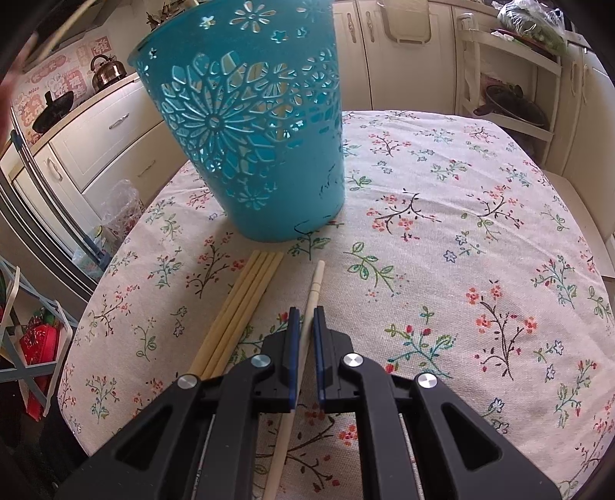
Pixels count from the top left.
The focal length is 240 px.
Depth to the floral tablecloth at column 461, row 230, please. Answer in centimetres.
~14.4 cm
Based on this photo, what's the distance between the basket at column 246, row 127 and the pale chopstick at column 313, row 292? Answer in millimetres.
~96 mm
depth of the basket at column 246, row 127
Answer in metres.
~0.099 m
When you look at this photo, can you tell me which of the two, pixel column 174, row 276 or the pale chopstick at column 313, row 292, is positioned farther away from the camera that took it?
pixel column 174, row 276
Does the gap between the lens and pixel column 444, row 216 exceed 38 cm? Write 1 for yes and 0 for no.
0
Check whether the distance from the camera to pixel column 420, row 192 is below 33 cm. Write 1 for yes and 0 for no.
1
